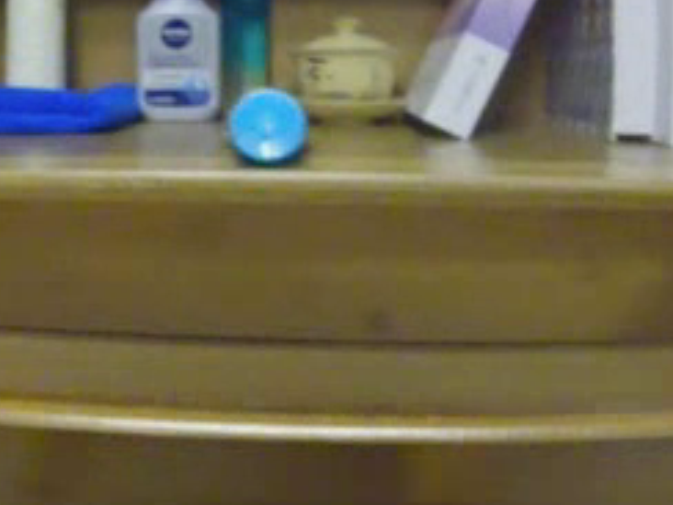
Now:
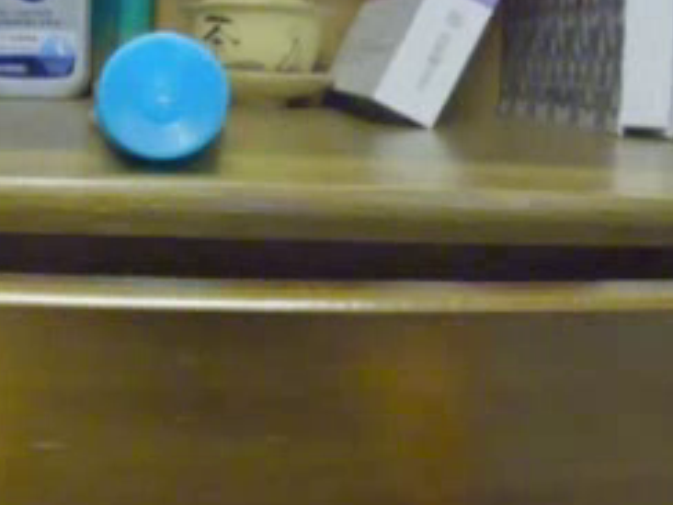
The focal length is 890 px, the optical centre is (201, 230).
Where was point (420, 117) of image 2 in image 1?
[459, 132]
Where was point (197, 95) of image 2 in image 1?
[290, 131]
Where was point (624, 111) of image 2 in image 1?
[617, 123]
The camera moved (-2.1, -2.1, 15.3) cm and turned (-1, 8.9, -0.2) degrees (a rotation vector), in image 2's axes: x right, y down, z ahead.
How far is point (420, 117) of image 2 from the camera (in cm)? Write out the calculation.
Same point in image 1: (459, 132)
Lens distortion: too large to triangulate
Estimated depth ≈ 35.9 cm
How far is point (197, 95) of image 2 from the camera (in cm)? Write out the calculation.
Same point in image 1: (290, 131)
Lens distortion: too large to triangulate
Estimated depth ≈ 20.4 cm
